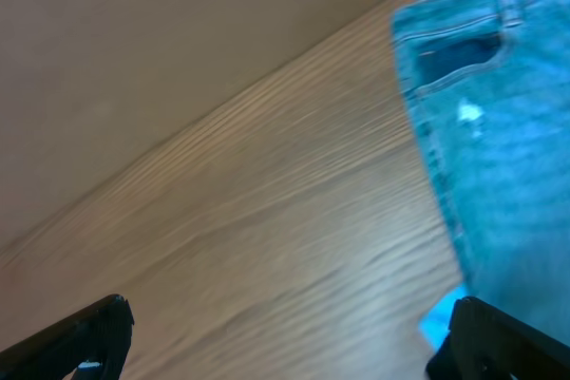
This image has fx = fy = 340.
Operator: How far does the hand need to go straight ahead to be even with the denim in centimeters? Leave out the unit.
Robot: 21.8
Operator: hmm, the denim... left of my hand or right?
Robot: right
